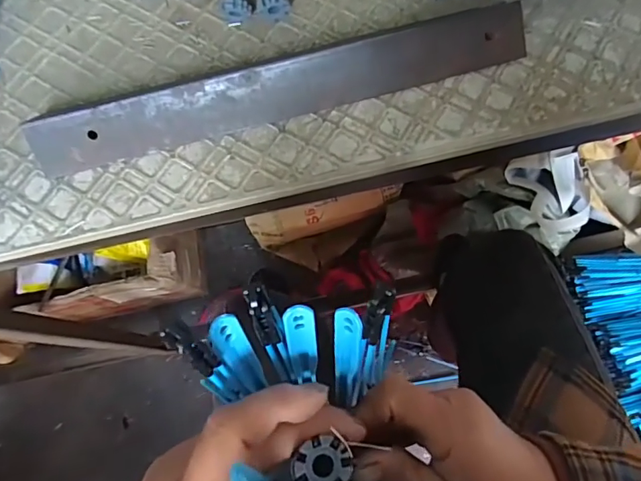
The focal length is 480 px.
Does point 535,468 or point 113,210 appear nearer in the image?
point 535,468

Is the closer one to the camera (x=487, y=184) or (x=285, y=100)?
(x=285, y=100)

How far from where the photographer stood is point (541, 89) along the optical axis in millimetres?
299

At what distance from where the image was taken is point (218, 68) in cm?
33.1

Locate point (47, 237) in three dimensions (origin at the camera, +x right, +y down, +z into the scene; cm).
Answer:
(-16.3, -0.2, 31.0)

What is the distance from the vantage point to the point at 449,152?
29.6cm

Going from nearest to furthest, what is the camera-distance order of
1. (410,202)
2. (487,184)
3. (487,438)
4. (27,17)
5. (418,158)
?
1. (487,438)
2. (418,158)
3. (27,17)
4. (487,184)
5. (410,202)

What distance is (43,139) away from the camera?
309 mm

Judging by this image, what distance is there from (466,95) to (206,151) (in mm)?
173

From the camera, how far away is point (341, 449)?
0.638ft

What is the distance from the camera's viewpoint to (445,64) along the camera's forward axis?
306 mm

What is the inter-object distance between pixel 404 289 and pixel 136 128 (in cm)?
75.8

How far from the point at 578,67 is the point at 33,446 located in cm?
120.2

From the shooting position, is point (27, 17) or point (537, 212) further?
point (537, 212)

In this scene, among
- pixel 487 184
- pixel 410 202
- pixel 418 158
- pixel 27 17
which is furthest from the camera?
pixel 410 202

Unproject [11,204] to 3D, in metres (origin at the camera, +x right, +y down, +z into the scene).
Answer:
(-0.189, -0.022, 0.319)

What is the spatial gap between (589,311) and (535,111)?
0.642 m

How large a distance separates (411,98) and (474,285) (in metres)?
0.268

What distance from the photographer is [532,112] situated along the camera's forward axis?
294 mm

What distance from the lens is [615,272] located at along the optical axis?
0.787m

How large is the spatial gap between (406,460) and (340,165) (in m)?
0.172

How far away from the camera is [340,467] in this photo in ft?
0.627

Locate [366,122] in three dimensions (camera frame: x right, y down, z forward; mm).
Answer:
(32, -77, 307)
